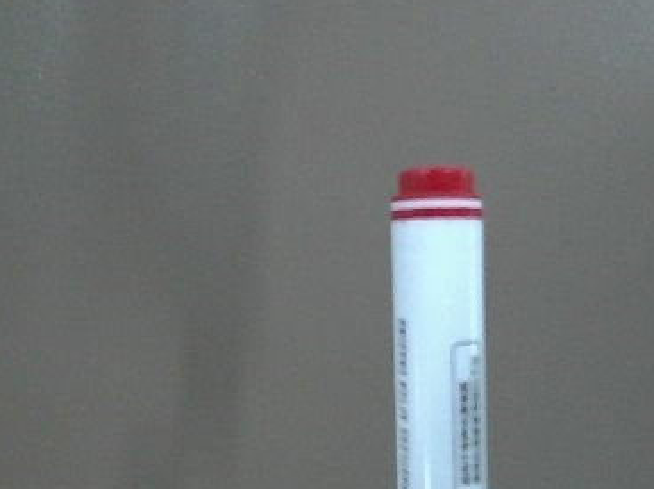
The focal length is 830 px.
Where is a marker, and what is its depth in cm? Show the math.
Location: (438, 207)
Edges: (397, 437), (484, 435)
Size in the image = √((484 - 397)² + (437 - 435)²) = 87 px
Actual size ≈ 1.3 cm
Depth = focal length · actual size / size in the image = 830 · 1.3 / 87 = 12.4 cm
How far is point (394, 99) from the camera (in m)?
0.262
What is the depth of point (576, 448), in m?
0.264
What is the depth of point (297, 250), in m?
0.258
